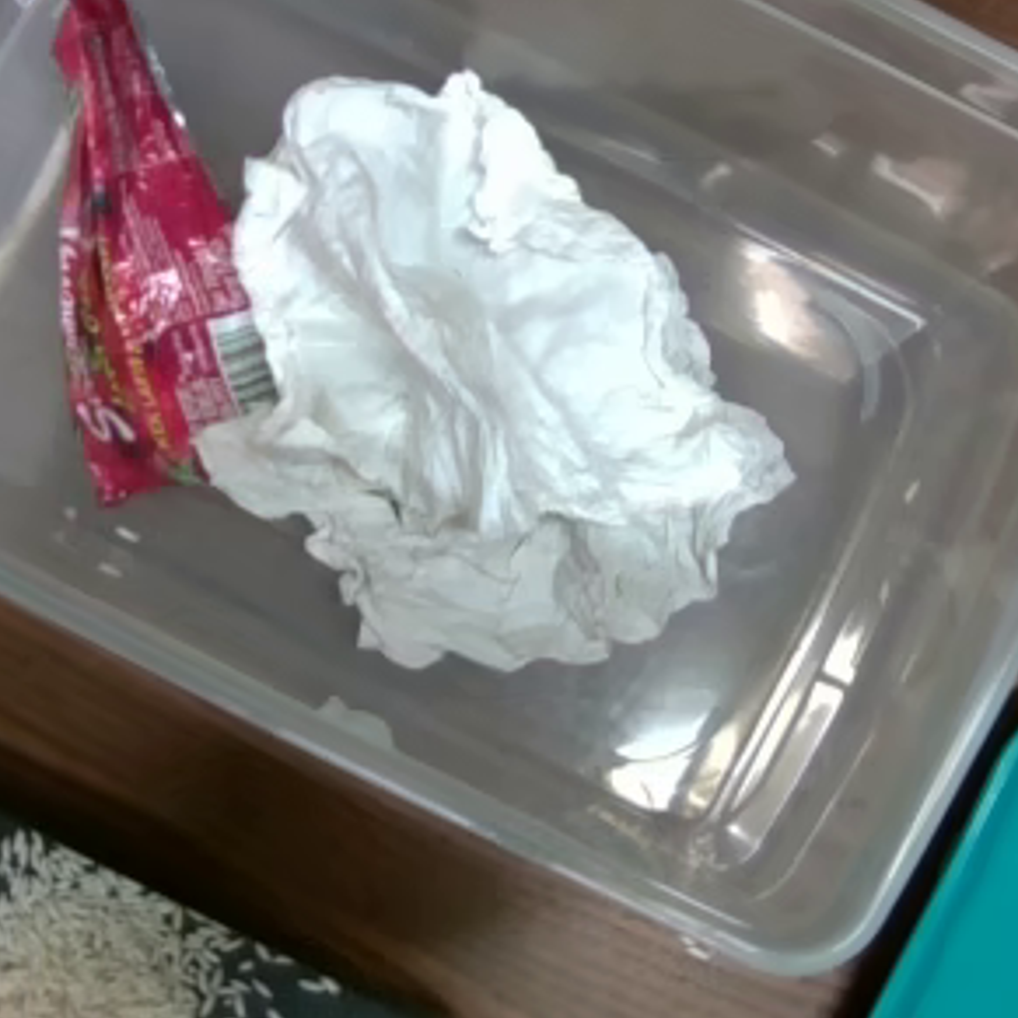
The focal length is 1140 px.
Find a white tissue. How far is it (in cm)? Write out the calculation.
Position in the image: (515, 463)
Endpoints: (251, 164), (667, 618)
Size in pixels = √((667 - 251)² + (618 - 164)²) = 616 px
True size ≈ 16.3 cm
Distance from the camera = focal length × true size / size in pixels = 1140 × 16.3 / 616 = 30.2 cm
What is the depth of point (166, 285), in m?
0.300
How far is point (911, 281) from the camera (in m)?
0.327
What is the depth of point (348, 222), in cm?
29.9
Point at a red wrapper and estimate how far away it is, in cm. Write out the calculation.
Position in the image: (159, 330)
Endpoints: (59, 241), (222, 199)
Size in pixels = √((222 - 59)² + (241 - 199)²) = 168 px
True size ≈ 4.4 cm
Distance from the camera = focal length × true size / size in pixels = 1140 × 4.4 / 168 = 29.9 cm
